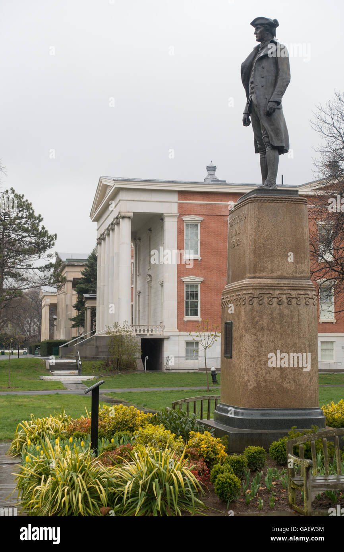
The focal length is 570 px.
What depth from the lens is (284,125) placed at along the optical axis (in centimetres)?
940

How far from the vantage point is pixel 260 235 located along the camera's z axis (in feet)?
28.2

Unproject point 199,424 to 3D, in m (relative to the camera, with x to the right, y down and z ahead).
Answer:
(0.42, 2.28, 8.80)

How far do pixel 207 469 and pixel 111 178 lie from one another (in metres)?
40.3

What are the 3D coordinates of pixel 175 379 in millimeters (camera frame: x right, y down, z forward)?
(208, 5688, 31625)

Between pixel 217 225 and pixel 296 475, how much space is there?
117 ft

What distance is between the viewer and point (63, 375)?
3372cm

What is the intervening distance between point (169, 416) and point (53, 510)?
342cm

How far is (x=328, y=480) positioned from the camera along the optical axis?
602cm

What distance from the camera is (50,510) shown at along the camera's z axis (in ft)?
18.5

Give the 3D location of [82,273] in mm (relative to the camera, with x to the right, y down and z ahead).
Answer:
(-10364, -345, 66312)

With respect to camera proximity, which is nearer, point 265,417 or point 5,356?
point 265,417

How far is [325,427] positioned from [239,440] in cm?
136

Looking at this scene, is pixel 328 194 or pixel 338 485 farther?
pixel 328 194

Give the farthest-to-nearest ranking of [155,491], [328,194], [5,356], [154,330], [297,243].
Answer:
[5,356] → [154,330] → [328,194] → [297,243] → [155,491]

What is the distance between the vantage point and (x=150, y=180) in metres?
41.8

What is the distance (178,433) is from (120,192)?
3497 cm

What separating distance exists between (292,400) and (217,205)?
34.1 metres

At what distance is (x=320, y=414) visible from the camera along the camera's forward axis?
831 cm

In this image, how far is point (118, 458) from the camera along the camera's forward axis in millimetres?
7008

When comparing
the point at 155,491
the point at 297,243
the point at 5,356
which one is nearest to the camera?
the point at 155,491

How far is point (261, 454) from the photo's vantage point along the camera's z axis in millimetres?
7133

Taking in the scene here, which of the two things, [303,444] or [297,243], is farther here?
[297,243]
